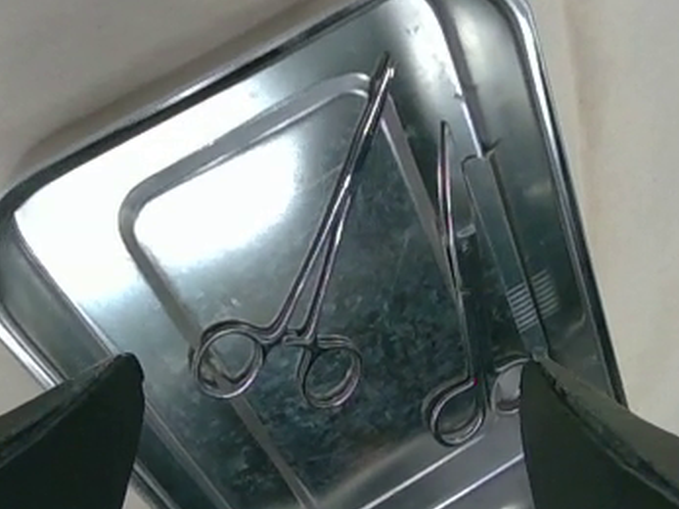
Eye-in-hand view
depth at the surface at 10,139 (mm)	211
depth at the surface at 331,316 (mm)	274
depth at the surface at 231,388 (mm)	272
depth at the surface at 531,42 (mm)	206
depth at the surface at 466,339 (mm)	300
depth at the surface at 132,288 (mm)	244
